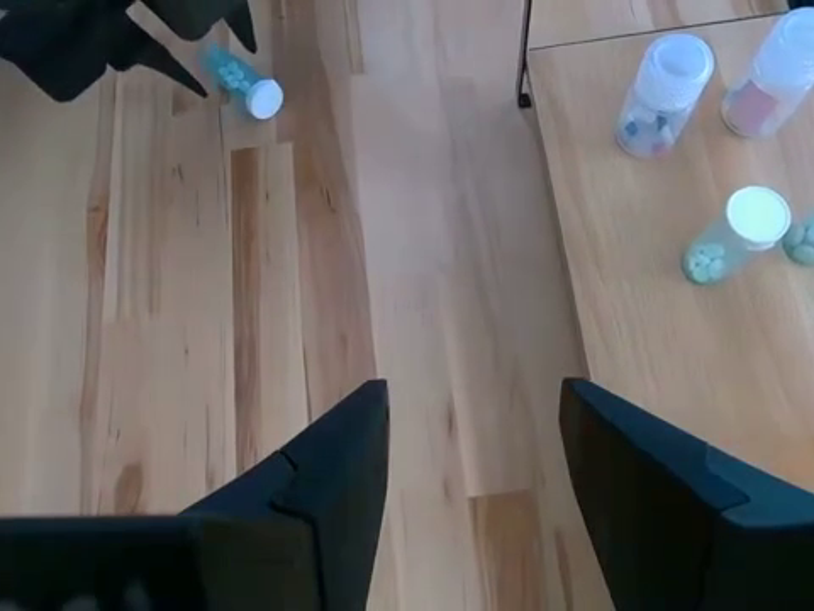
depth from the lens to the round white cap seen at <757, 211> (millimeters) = 231
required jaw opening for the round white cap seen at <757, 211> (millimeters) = 26
